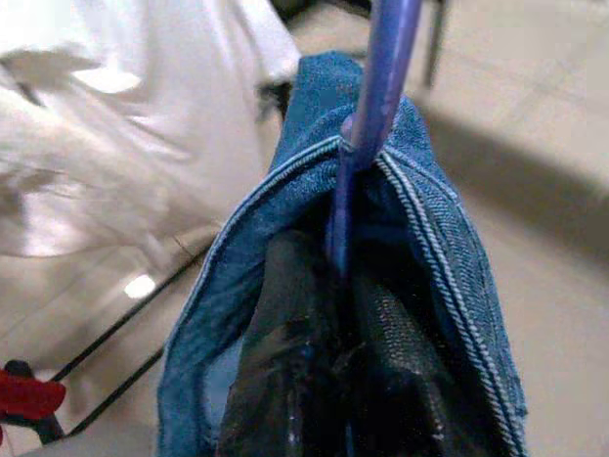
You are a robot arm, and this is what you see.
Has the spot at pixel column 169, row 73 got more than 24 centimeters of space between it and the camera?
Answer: Yes.
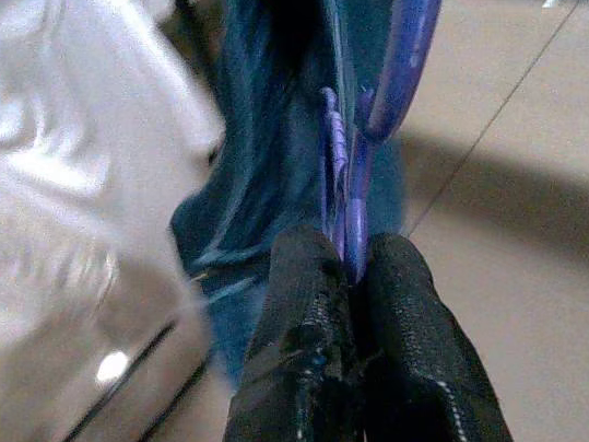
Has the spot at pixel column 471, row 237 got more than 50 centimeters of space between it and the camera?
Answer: Yes.
